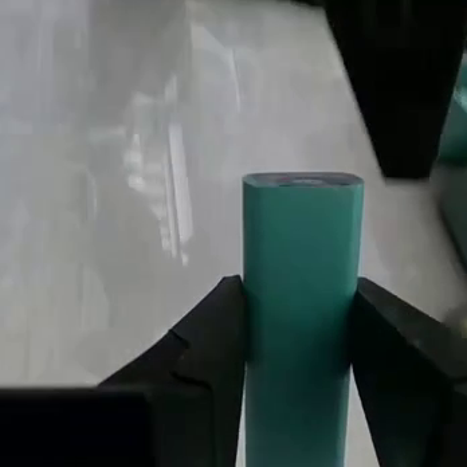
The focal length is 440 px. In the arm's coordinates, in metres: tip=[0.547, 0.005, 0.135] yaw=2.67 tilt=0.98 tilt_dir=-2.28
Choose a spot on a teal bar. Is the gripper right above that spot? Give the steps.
Teal bar: at (301, 252)
Where the gripper would land: (288, 302)
Error right in the picture ≈ -0.008 m (as if seen from straight overhead; perspective puts the point's pixel right of the landing spot)
Error up in the picture ≈ 0.000 m
Picture right, in the arm's axes = (cos(yaw), sin(yaw)) = (cos(2.67), sin(2.67)) = (-0.891, 0.454)
Picture up, in the arm's axes = (-sin(yaw), cos(yaw)) = (-0.454, -0.891)
Move = error right · picture right + error up · picture up = -0.008 · (-0.891, 0.454) + 0.000 · (-0.454, -0.891) = (0.007, -0.004) m
New position = tip + move = (0.547, 0.005) + (0.007, -0.004) = (0.554, 0.001) m
Distance to move = √(0.007² + (-0.004)²) = 0.008 m
Lined up (within 0.02 m)? 0.008 < 0.02, so yes
